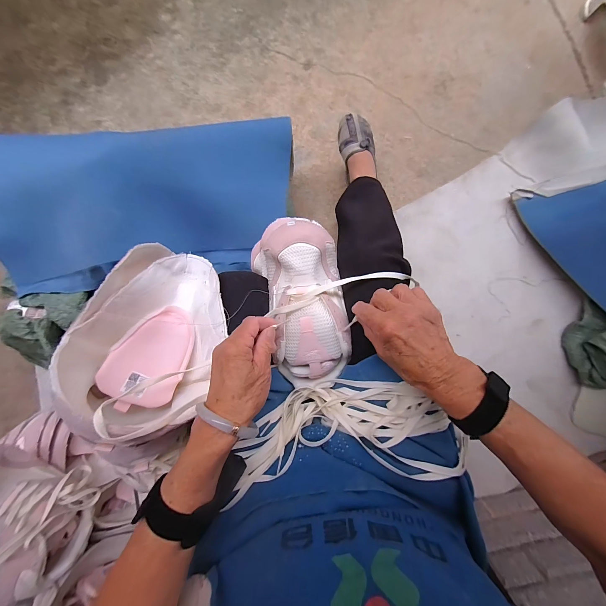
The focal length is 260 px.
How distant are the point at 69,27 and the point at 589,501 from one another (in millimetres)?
1617

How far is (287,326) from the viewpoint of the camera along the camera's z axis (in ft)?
1.133

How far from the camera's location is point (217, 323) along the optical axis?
33.7 centimetres

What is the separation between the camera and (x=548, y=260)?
680 mm

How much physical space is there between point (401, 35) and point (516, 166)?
0.510 metres

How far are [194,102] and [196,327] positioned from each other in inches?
32.20

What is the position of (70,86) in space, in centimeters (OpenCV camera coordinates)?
(-75.6, -70.4, 85.6)

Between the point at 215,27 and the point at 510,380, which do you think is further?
the point at 215,27

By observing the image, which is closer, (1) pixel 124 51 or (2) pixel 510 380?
(2) pixel 510 380

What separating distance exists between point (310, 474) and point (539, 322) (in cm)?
72.4

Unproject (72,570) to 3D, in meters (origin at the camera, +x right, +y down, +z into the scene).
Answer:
(-0.379, 0.439, 0.431)

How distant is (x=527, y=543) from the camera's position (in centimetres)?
53.2

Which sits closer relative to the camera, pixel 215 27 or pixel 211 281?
pixel 211 281

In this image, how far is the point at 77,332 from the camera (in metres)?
0.272

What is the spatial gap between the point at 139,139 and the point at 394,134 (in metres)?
0.641

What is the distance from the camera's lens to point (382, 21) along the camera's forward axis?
0.774 meters

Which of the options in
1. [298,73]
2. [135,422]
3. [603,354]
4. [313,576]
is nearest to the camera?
[313,576]

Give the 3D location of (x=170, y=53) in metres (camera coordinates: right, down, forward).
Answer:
(-0.425, -0.798, 0.840)

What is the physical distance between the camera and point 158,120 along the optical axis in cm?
82.9

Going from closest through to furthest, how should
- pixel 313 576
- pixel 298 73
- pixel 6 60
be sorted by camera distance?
pixel 313 576 < pixel 298 73 < pixel 6 60

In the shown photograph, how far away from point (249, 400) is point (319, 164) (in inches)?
28.39

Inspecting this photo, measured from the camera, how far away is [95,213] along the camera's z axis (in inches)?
20.98

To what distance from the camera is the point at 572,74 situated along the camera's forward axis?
2.395 feet
